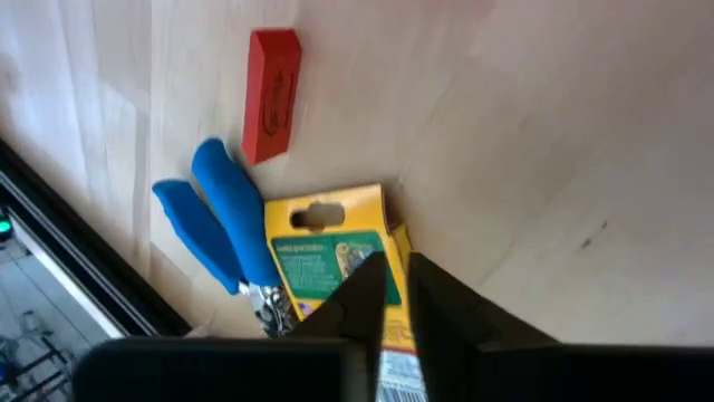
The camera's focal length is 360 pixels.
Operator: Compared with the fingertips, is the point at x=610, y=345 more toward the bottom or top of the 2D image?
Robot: bottom
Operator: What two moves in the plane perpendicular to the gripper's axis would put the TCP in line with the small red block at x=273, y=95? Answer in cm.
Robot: 4.2 centimetres to the left, 4.8 centimetres up
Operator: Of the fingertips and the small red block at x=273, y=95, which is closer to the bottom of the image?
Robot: the fingertips
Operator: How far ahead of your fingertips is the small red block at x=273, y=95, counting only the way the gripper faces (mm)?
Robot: 40 millimetres
